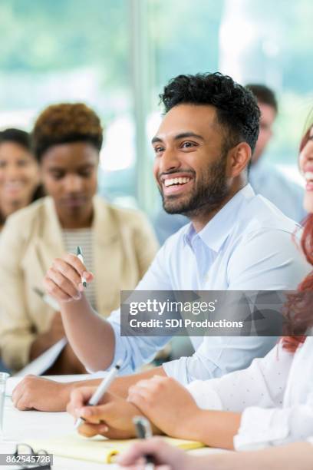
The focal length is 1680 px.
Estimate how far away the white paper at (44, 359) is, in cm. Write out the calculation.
Edges: (15, 376), (66, 338)
Physical span ≈ 15.9 cm
Span in the image = √((66 - 15)² + (376 - 338)²) = 64 px
Distance = focal length · physical span / span in the image = 1680 · 15.9 / 64 = 417.4 cm
